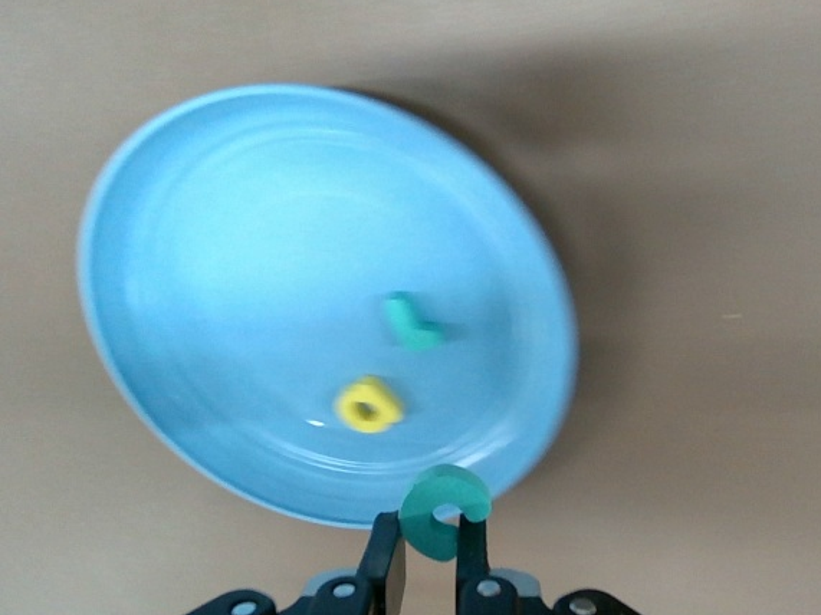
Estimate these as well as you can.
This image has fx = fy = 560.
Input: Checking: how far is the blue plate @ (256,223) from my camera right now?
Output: 22.1 centimetres
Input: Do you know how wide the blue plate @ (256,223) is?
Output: 19.4 centimetres
